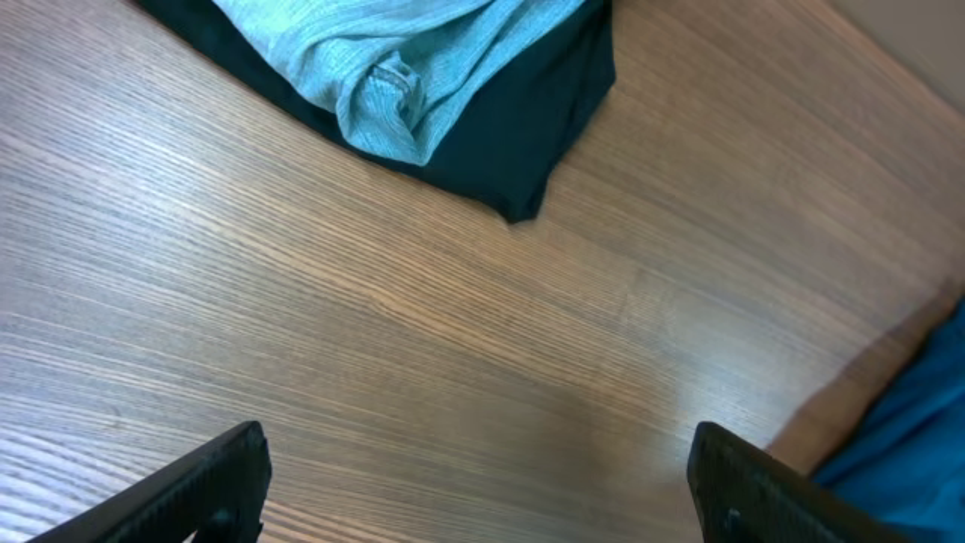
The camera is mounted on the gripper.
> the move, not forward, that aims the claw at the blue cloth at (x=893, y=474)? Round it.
31 cm to the right, then 23 cm down
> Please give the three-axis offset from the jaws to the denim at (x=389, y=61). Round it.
5 cm to the left, then 6 cm up, then 19 cm forward
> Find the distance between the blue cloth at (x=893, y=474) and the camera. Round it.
37 cm
